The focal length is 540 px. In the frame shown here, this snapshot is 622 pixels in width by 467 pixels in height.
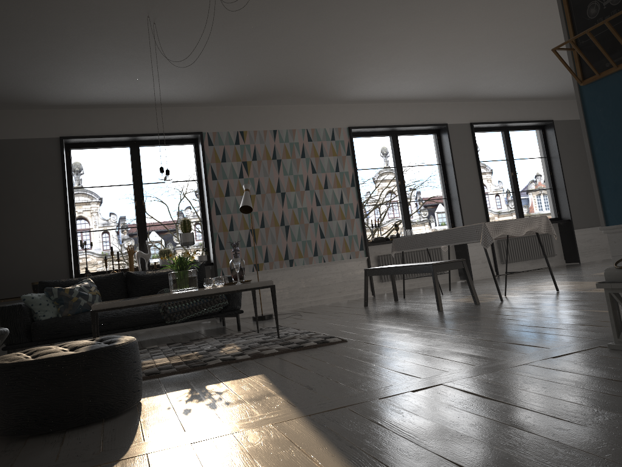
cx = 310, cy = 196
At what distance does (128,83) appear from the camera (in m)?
6.42

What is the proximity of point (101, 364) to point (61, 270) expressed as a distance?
4688 mm

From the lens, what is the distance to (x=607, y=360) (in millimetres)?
2423

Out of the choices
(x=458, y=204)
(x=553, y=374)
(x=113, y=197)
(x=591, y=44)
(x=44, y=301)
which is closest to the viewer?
(x=553, y=374)

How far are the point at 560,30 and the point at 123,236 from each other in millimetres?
33964

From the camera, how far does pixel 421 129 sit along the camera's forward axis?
9053 mm

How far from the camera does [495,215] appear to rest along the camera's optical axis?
47.0 m

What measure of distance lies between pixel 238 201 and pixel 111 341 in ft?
16.0

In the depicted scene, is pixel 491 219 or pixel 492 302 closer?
pixel 492 302

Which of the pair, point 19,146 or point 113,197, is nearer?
point 19,146

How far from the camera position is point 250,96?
7.47m

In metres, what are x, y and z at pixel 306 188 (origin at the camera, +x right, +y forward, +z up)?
(-0.07, 7.99, 0.12)

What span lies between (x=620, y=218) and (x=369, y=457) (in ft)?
6.89

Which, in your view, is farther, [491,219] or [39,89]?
[491,219]

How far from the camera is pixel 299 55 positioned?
20.5 ft

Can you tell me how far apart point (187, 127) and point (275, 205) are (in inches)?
64.9

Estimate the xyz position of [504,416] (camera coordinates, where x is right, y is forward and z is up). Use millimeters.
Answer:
(665, 1848, -754)

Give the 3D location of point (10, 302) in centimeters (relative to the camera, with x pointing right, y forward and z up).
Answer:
(-360, 645, -127)

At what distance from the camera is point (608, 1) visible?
9.45ft

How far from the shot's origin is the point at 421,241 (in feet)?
21.1

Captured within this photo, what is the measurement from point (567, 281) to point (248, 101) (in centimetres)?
479

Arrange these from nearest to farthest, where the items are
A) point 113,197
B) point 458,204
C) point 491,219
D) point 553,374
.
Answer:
1. point 553,374
2. point 458,204
3. point 113,197
4. point 491,219

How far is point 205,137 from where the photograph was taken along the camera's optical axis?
759 centimetres
